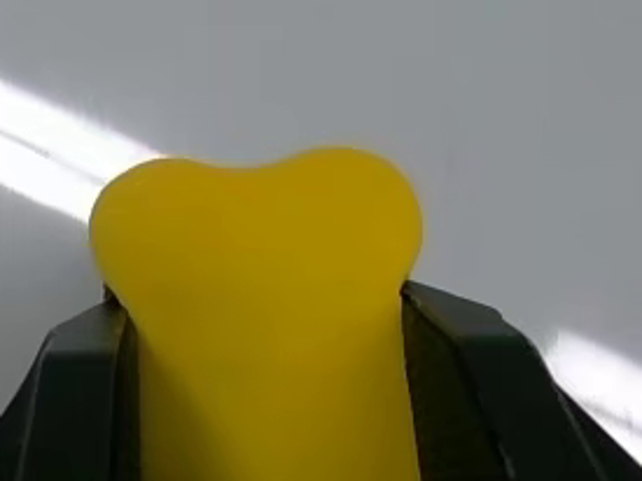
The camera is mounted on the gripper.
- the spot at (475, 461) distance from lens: 7.5 cm
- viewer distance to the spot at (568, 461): 7.1 cm
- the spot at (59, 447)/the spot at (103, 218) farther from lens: The spot at (103, 218)
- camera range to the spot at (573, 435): 7.3 cm
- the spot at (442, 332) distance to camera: 8.7 cm
